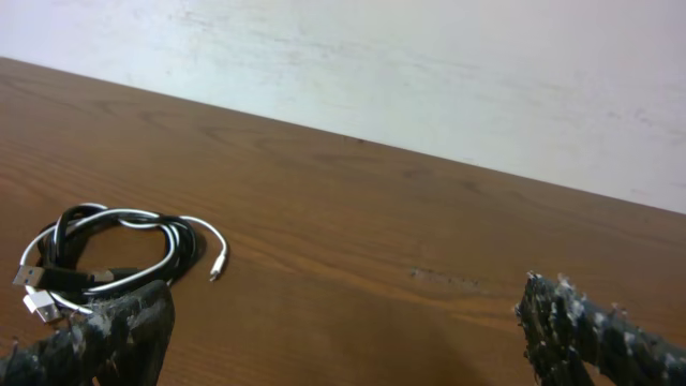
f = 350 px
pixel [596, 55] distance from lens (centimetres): 48.2
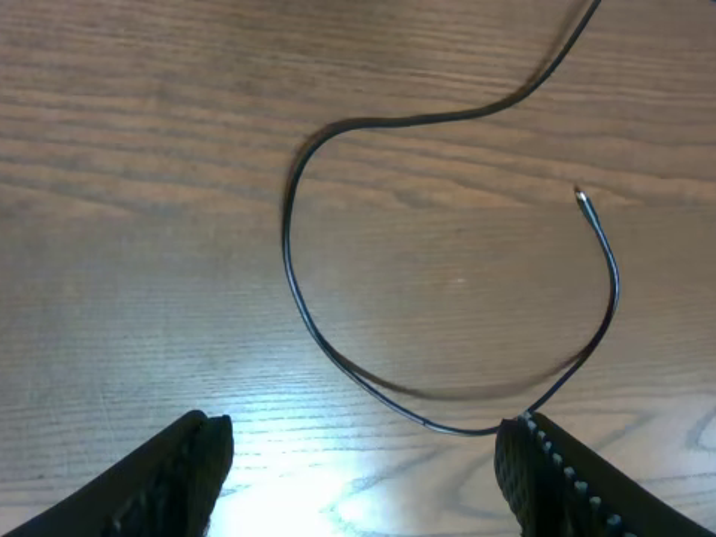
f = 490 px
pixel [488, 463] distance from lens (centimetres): 37.8
